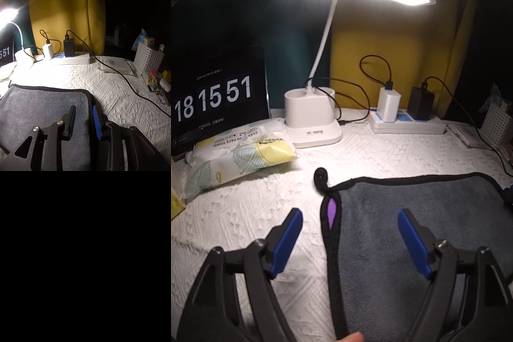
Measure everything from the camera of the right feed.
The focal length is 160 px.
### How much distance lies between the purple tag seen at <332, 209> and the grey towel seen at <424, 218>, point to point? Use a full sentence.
The grey towel seen at <424, 218> lies at a distance from the purple tag seen at <332, 209> of about 108 millimeters.

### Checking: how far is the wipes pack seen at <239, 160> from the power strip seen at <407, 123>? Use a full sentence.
The actual distance between the wipes pack seen at <239, 160> and the power strip seen at <407, 123> is close to 303 millimeters.

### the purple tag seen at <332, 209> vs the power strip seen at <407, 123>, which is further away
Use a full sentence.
Between the purple tag seen at <332, 209> and the power strip seen at <407, 123>, the greater distance from the camera belongs to the power strip.

